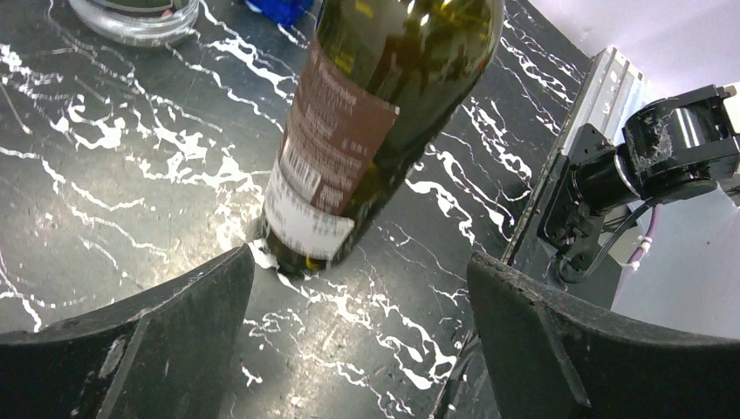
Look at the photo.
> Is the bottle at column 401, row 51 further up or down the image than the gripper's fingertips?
up
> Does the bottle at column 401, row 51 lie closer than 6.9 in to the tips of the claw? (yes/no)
yes
